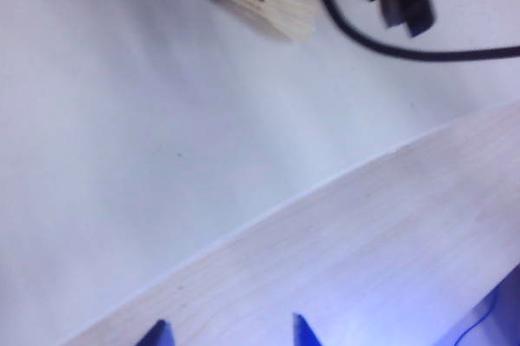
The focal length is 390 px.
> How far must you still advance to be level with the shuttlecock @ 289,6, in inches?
9.5 inches
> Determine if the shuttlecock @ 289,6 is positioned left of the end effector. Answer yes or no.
no
